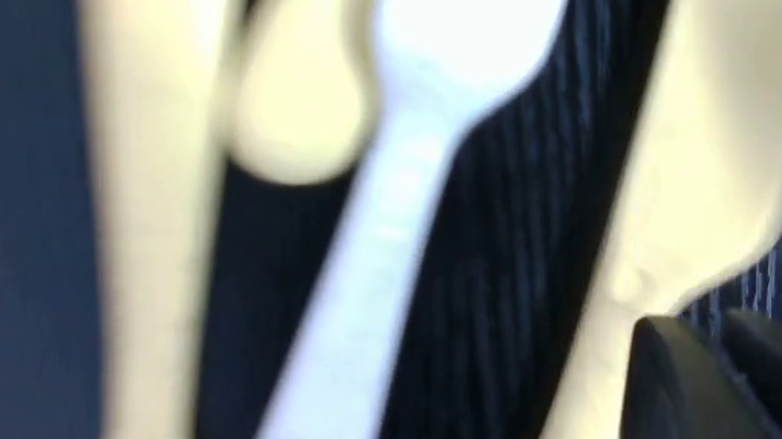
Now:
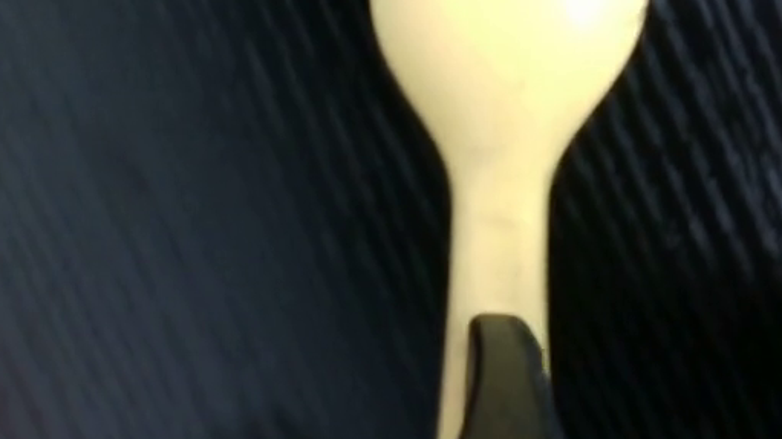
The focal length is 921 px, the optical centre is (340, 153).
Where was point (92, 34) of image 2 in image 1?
out of view
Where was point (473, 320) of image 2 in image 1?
on the gripper
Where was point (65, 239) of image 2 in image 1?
out of view
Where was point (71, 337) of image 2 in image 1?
out of view
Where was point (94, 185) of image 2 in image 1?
out of view
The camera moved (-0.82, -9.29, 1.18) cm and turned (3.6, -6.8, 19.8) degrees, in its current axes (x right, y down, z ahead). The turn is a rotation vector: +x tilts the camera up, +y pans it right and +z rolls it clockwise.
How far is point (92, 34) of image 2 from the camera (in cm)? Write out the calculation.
Same point in image 1: out of view, so can't triangulate
Depth by eye: about 17.8 cm
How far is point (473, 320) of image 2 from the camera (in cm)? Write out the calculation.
Same point in image 1: it moves with the camera, so can't triangulate
Depth by eye: about 11.0 cm
